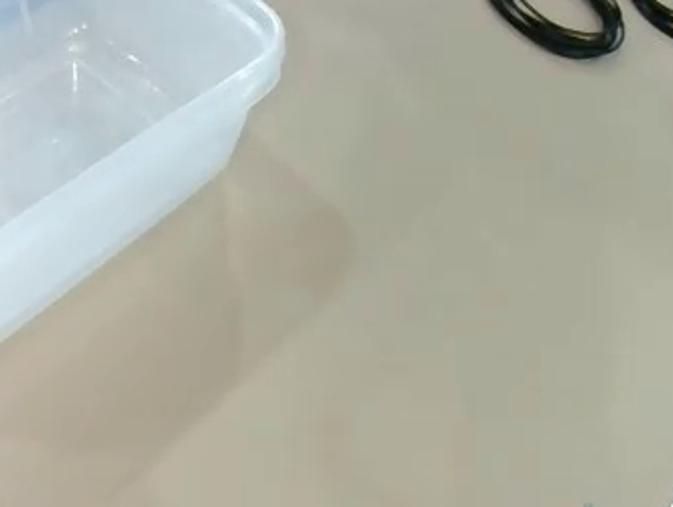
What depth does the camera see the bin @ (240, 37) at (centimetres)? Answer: 43.5 cm.
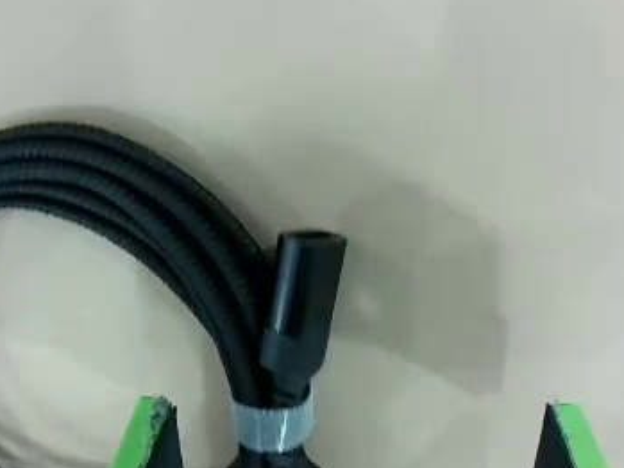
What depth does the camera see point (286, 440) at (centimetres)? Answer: 14.4 cm.
